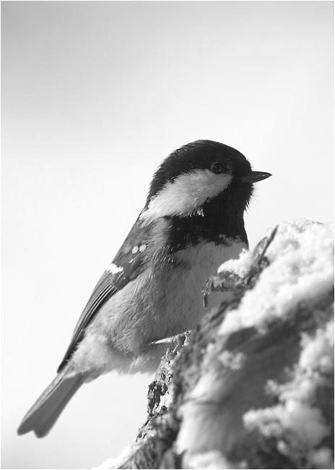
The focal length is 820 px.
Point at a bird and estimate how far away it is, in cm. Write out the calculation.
Pixel: (156, 272)
Edge pixels: (43, 435), (238, 151)
Apparent span = √((238 - 43)² + (435 - 151)²) = 345 px
True span ≈ 10.4 cm
Depth = focal length · true span / apparent span = 820 · 10.4 / 345 = 24.7 cm
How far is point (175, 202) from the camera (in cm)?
24.7
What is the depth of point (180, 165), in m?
0.25
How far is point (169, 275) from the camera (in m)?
0.24
